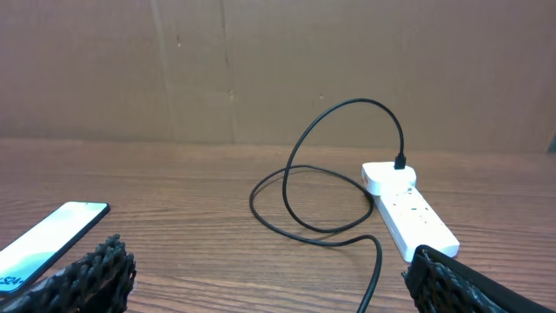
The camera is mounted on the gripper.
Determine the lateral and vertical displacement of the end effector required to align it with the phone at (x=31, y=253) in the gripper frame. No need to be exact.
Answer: You'd move 12in left and 7in down.
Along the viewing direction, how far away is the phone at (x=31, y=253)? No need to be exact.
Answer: Estimated at 13in.
